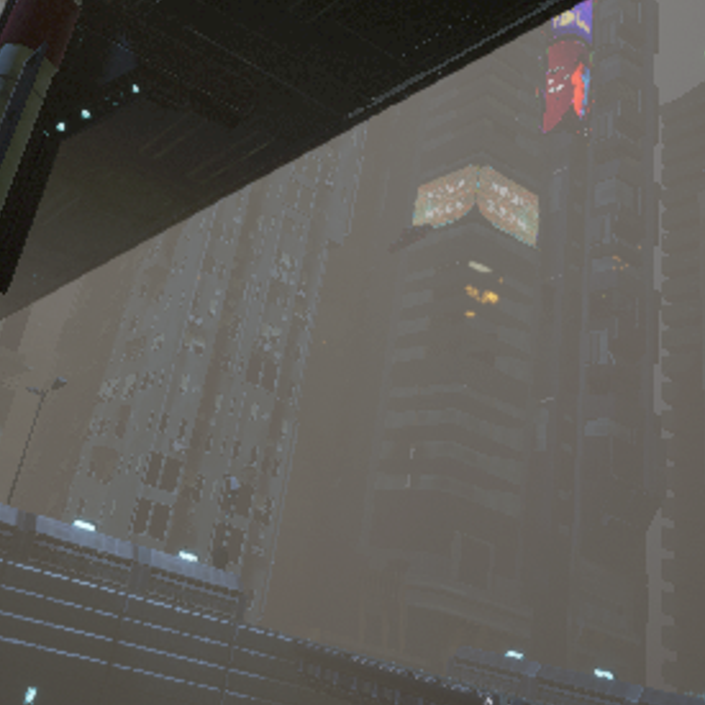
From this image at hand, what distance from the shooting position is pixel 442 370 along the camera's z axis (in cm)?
7773

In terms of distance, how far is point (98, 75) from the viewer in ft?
37.6

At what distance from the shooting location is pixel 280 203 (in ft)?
214

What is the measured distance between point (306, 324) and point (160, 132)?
5169cm

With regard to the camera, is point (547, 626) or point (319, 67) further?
point (547, 626)

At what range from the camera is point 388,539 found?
7648cm

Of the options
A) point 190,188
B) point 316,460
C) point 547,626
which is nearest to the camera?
point 190,188

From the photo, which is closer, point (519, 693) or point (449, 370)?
point (519, 693)

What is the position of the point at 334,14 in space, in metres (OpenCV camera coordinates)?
(-0.25, -4.96, 11.56)

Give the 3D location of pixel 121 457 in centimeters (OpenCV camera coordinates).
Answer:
(-1645, 726, 5790)

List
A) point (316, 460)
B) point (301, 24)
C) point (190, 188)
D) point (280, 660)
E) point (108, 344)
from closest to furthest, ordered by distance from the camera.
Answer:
point (301, 24) → point (190, 188) → point (280, 660) → point (108, 344) → point (316, 460)

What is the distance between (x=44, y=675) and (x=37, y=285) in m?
18.9

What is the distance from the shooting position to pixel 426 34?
1179 cm

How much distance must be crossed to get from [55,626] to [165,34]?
30.8 meters

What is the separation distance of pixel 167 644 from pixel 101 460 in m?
27.0

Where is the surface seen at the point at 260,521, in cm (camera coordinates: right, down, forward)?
(-712, 1177, 6193)

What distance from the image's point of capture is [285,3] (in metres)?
11.4

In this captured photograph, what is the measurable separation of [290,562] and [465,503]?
1669 cm

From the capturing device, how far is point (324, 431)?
8047cm

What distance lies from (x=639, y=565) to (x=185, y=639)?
53.3 meters

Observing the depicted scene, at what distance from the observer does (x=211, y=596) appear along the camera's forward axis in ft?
138

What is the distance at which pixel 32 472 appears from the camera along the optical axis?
67268 mm

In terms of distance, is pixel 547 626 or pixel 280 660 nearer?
pixel 280 660
